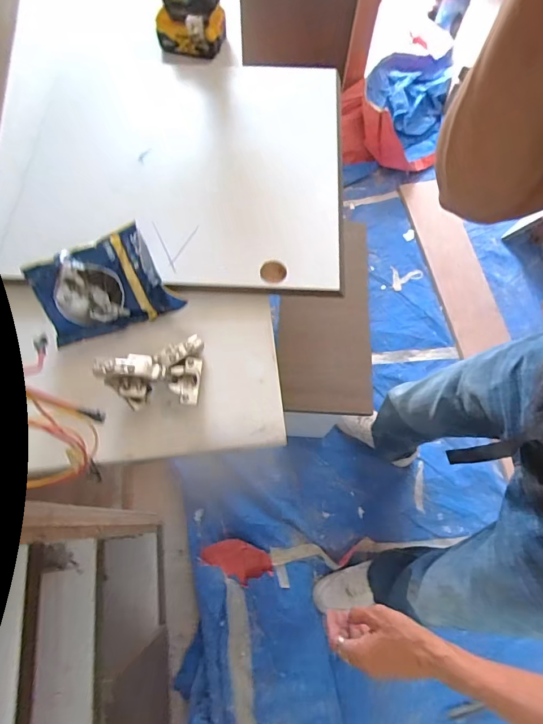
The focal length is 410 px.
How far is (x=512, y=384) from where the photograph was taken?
550 millimetres

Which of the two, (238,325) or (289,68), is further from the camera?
(289,68)

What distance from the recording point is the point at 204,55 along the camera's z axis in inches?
29.20

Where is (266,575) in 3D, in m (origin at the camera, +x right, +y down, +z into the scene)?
(-0.014, 0.576, 1.119)

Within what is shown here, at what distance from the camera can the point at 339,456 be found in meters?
1.237

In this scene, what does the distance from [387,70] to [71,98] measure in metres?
1.410

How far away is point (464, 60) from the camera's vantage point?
1.740m

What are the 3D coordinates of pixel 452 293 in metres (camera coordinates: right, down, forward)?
(0.620, -0.236, 1.422)

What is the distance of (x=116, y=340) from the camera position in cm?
53.3

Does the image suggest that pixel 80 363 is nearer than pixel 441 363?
Yes

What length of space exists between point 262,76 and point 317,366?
0.534 meters

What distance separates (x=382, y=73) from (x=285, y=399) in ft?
5.027

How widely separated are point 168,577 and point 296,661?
397 millimetres

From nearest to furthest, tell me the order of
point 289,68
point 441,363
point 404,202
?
1. point 289,68
2. point 441,363
3. point 404,202

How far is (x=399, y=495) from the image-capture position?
3.929ft

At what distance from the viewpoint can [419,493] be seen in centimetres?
118.5

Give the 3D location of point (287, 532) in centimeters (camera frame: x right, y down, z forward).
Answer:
(4.5, 47.9, 116.5)

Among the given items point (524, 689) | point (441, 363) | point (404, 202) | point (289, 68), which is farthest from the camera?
point (404, 202)

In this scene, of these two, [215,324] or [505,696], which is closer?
[505,696]

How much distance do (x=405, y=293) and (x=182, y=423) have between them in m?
1.162

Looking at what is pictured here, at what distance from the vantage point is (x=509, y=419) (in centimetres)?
54.2

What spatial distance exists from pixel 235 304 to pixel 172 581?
36.50 inches

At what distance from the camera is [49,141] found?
2.521 ft
